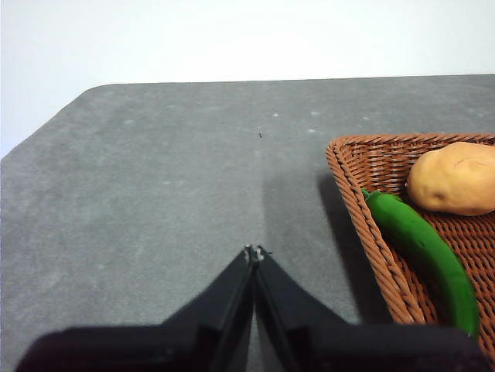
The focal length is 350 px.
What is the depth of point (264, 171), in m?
0.429
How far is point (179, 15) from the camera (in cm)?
68.6
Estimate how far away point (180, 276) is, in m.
0.287
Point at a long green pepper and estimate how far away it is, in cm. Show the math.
Pixel: (421, 249)
Edge pixels: (380, 192), (479, 325)
Size in pixels = sqrt((479 - 380)^2 + (325 - 192)^2) = 166 px
Actual size ≈ 12.4 cm
Distance from the camera = focal length * actual size / size in pixels = 350 * 12.4 / 166 = 26.1 cm
